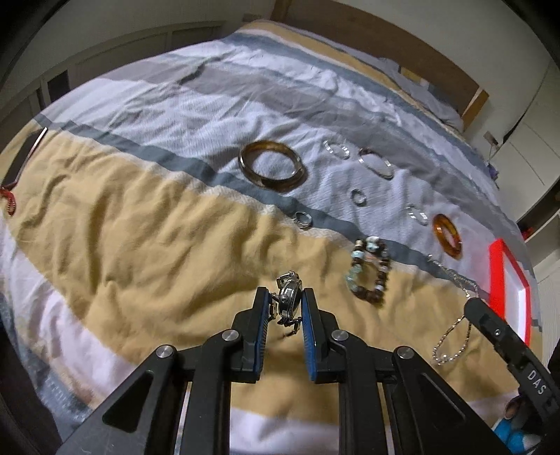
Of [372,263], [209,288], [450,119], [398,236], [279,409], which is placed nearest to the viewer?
[279,409]

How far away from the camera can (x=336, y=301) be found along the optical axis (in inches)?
6.63

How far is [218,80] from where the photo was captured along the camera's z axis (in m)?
0.35

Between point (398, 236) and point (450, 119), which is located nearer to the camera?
point (398, 236)

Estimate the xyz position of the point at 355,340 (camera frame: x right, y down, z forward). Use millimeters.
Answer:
(28, 40, 74)

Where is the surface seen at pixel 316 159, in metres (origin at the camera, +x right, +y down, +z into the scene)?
(0.042, -0.103, 0.268)

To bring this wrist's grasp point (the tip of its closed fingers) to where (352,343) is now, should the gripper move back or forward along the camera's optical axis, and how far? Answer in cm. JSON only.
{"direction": "back", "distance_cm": 5.8}

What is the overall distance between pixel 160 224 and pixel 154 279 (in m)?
0.05

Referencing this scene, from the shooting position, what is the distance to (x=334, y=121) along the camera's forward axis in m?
0.36

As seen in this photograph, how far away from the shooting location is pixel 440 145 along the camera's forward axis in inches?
22.37

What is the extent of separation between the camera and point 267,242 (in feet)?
0.61

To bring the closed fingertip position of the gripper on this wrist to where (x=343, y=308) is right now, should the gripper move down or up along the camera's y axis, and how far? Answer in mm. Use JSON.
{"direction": "down", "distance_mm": 23}

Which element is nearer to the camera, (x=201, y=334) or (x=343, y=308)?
(x=201, y=334)

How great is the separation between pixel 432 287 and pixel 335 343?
21.0cm

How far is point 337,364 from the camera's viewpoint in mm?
67

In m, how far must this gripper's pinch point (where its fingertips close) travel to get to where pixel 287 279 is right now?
0.02

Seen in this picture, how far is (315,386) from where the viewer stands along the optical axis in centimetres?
12.6

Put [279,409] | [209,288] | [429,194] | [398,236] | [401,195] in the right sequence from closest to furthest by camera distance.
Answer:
[279,409], [209,288], [398,236], [401,195], [429,194]

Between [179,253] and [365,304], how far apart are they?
0.541 feet

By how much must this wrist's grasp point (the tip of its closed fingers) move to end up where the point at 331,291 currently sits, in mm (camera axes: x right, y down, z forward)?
(40, 9, 43)

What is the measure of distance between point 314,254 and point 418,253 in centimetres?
14.7

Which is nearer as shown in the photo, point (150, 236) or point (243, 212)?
point (150, 236)

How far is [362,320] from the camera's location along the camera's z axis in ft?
0.54

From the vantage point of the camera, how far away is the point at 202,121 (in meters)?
0.26

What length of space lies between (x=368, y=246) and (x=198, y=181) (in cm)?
18.7

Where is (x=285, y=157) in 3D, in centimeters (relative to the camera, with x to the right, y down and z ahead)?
(0.0, -9.9, 25.3)

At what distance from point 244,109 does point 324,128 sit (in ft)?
0.45
